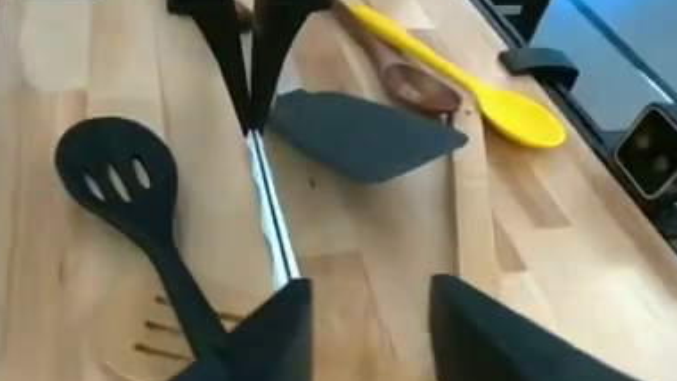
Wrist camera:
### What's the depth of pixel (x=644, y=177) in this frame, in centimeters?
Estimated at 35.2 centimeters.

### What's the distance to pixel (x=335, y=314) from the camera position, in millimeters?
Approximately 269 millimeters.

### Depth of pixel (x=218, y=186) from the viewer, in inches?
Depth: 12.4 inches.

